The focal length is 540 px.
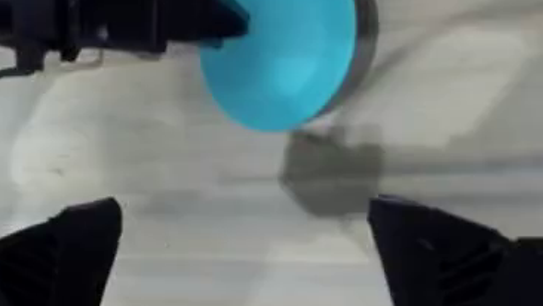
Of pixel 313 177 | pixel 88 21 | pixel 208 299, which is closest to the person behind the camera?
pixel 88 21

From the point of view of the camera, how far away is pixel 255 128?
1.178 feet

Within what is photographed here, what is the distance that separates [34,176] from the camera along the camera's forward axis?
0.425m

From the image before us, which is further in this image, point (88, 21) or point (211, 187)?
point (211, 187)

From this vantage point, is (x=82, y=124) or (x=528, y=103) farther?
(x=82, y=124)

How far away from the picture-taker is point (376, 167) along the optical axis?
0.350 meters

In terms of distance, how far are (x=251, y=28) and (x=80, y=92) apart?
14.3cm

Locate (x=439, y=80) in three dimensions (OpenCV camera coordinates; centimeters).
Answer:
(10.0, -4.3, 33.3)

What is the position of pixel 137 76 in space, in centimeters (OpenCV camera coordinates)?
(-9.7, -5.5, 38.8)

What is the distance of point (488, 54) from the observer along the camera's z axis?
324 millimetres

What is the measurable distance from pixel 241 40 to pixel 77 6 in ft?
0.363

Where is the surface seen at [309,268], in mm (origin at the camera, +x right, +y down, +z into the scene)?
(26, 79, 371)

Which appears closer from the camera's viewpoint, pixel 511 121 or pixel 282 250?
pixel 511 121

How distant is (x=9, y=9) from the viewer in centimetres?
28.5

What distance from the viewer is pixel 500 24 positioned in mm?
320

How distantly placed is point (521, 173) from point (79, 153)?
0.306 metres

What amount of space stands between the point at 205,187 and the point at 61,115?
0.129 meters

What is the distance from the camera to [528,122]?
0.322 metres

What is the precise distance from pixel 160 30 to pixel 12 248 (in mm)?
176

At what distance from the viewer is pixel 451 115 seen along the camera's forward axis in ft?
1.094

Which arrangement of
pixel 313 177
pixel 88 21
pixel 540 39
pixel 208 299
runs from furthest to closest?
pixel 208 299 > pixel 313 177 > pixel 540 39 > pixel 88 21

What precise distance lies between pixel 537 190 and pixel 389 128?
0.092 m

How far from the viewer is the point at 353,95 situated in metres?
0.348
